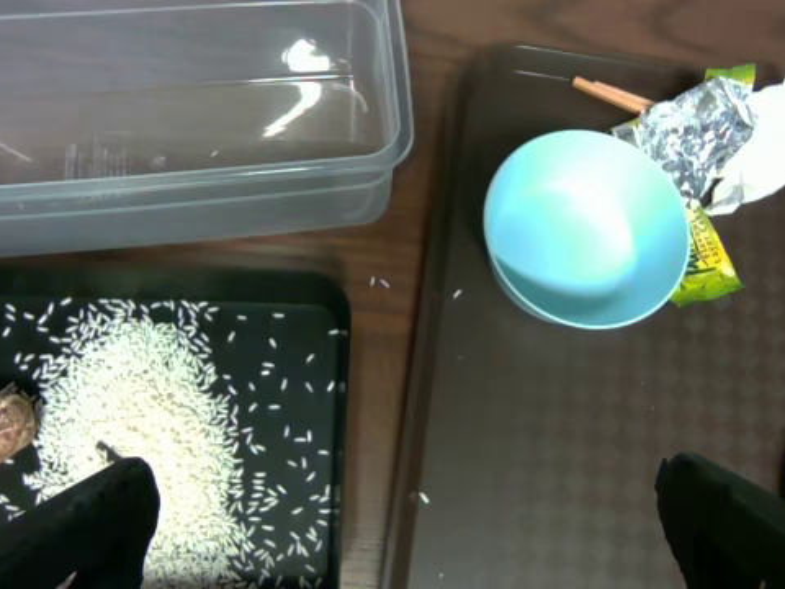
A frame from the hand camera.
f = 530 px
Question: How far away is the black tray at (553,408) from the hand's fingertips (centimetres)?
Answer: 24.5 cm.

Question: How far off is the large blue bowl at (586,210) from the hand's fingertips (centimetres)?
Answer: 29.1 cm.

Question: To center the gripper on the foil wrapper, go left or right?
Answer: Right.

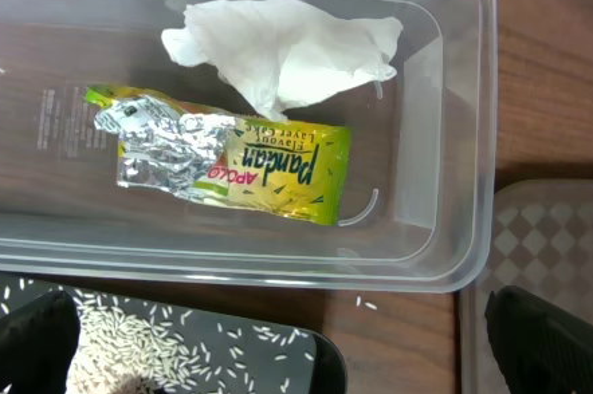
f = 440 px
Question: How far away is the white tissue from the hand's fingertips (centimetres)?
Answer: 13.9 cm.

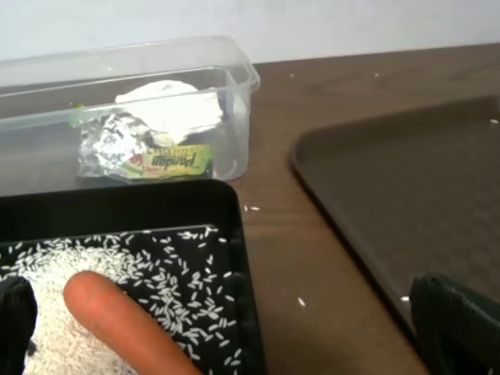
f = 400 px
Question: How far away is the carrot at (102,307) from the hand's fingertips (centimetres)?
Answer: 16.0 cm.

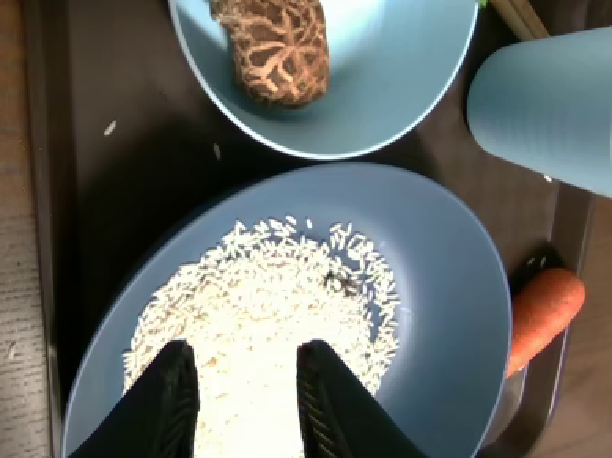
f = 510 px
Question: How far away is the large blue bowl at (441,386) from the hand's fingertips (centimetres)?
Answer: 20.7 cm.

